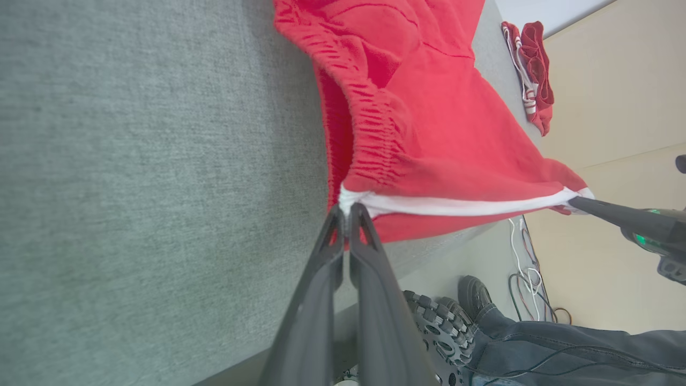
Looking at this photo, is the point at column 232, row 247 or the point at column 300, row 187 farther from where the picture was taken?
The point at column 300, row 187

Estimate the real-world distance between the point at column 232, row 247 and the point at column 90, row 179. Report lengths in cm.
5.9 cm

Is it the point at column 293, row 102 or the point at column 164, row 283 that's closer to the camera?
The point at column 164, row 283

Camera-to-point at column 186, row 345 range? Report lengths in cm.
10.8 cm

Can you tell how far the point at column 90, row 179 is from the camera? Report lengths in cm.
9.1 cm

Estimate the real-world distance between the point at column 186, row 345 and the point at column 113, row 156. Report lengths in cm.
8.2 cm

